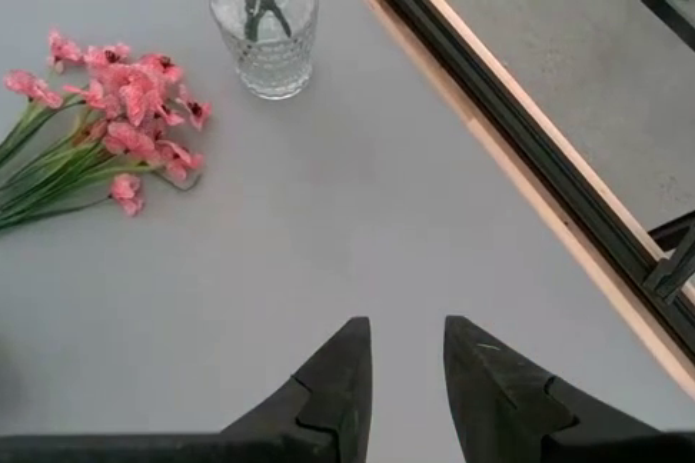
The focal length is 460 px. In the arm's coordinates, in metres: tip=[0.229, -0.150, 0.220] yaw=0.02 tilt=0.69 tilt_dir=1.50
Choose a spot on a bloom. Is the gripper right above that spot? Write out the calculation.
Bloom: at (126, 183)
Going straight down, the gripper lands at: (353, 388)
Gap right in the picture: about -0.166 m
Gap up in the picture: about 0.138 m
Picture right, in the arm's axes = (cos(yaw), sin(yaw)) = (cos(0.02), sin(0.02)) = (1.000, 0.020)
Picture up, in the arm's axes = (-sin(yaw), cos(yaw)) = (-0.020, 1.000)
Move = gap right * picture right + gap up * picture up = -0.166 * (1.000, 0.020) + 0.138 * (-0.020, 1.000) = (-0.169, 0.135) m
Goal = tip + move = (0.229, -0.150) + (-0.169, 0.135) = (0.060, -0.015) m
Distance to move = sqrt((-0.169)^2 + 0.135^2) = 0.216 m
Lined up (within 0.02 m)? 0.216 >= 0.02, so no
